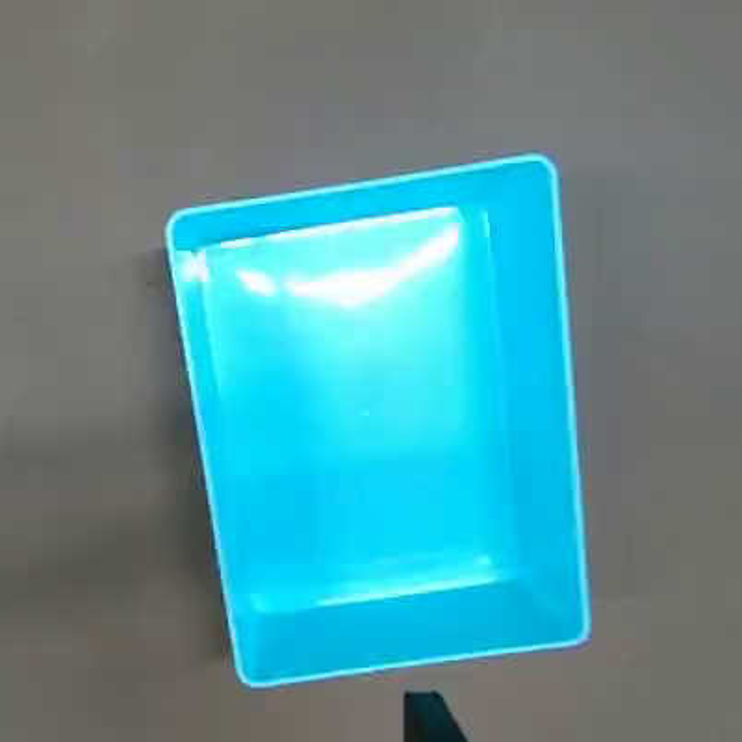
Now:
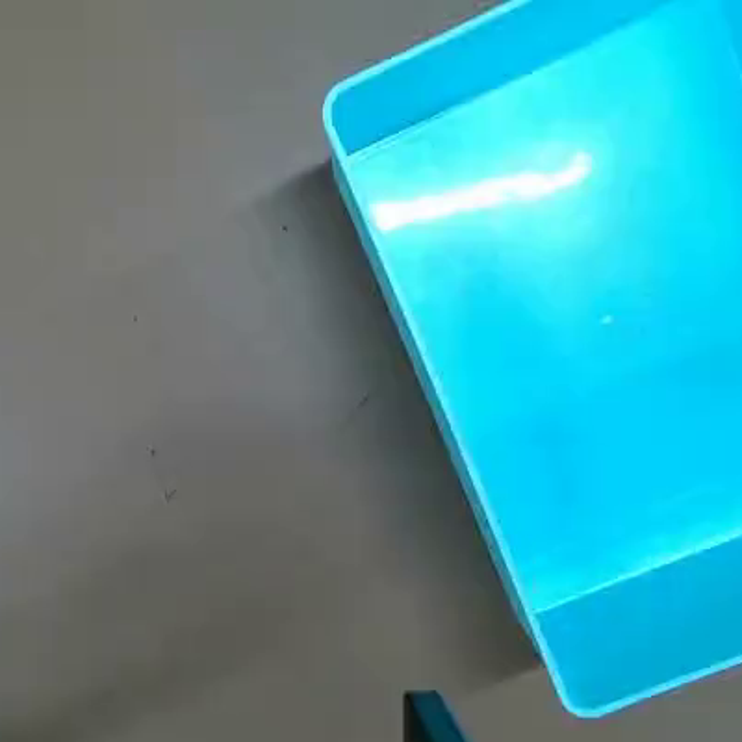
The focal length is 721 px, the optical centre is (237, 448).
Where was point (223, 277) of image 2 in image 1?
[87, 306]
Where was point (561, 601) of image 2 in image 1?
[274, 609]
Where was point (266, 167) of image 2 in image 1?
[138, 234]
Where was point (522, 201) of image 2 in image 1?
[318, 311]
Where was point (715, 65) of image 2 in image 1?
[470, 254]
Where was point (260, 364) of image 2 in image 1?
[100, 379]
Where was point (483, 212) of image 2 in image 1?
[289, 311]
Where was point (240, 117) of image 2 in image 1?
[127, 191]
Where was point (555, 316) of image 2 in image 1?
[323, 400]
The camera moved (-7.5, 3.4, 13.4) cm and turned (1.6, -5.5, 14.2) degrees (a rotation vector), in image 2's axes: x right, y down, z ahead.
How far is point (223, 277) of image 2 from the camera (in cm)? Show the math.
Match in image 1: (87, 306)
Lens distortion: small
Without the rotation = (87, 306) rotated by (-1.6, 5.5, -14.2) degrees = (131, 361)
Shift in x = 131 - 223 = -92 px
Pixels from centre = 131 - 237 = -106 px
Depth = (focal length · move right - pixels from centre · move ahead) / shift = (721 · (-7.5) - (-106) · 13.4) / (-92) = (-5407.5 - (-1420.4)) / (-92) = -3987.1 / (-92) = 43.3 cm
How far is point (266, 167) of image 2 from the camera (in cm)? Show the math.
Match in image 1: (138, 234)
Lens distortion: small
Without the rotation = (138, 234) rotated by (-1.6, 5.5, -14.2) degrees = (162, 280)
Shift in y = 280 - 167 = 113 px
Pixels from centre = 280 - 448 = -168 px
Depth = (focal length · move down - pixels from centre · move ahead) / shift = (721 · 3.4 - (-168) · 13.4) / 113 = (2451.4 - (-2251.2)) / 113 = 4702.6 / 113 = 41.6 cm
